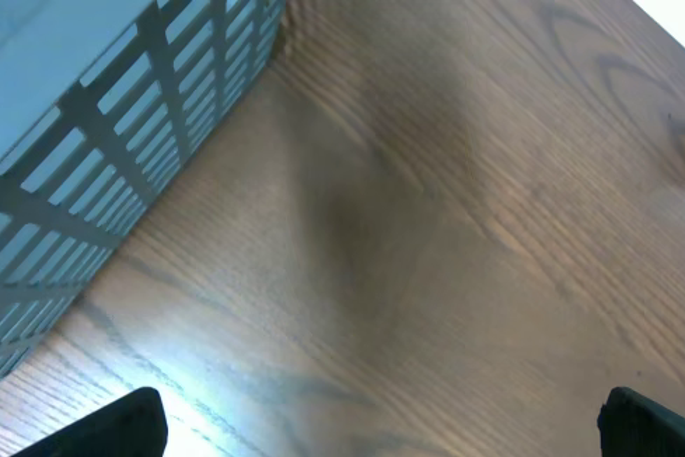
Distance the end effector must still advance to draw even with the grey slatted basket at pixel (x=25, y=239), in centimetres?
9.7 cm
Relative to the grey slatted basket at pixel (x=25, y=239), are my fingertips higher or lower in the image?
lower
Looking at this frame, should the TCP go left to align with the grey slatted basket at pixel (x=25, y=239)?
yes
